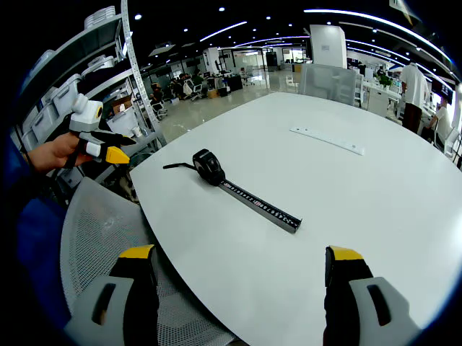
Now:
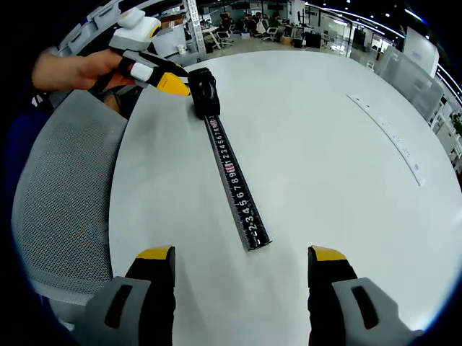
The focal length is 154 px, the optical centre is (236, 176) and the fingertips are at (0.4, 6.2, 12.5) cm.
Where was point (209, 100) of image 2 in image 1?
[217, 172]
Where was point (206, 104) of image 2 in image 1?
[213, 175]
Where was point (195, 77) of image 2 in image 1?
[198, 159]
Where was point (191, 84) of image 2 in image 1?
[199, 164]
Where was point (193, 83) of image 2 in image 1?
[201, 164]
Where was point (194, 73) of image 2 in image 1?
[197, 157]
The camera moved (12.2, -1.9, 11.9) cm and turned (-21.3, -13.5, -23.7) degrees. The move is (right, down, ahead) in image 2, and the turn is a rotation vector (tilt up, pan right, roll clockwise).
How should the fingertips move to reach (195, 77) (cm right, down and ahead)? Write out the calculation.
In image 1: (198, 159)
Lens distortion: too large to triangulate
Estimated depth: about 21.7 cm
Right of the camera: about -7.1 cm
Down from the camera: about -17.1 cm
Offset = (right, down, depth) - fingertips = (-7.1, -17.1, 21.7) - (0.4, 6.2, 12.5) = (-7.5, -23.3, 9.2) cm
Between the fingers? no
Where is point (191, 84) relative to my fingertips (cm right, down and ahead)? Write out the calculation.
In image 1: (199, 164)
Lens distortion: too large to triangulate
Estimated depth: about 22.5 cm
Right of the camera: about -7.8 cm
Down from the camera: about -16.1 cm
Offset = (right, down, depth) - fingertips = (-7.8, -16.1, 22.5) - (0.4, 6.2, 12.5) = (-8.2, -22.3, 10.0) cm
Between the fingers? no
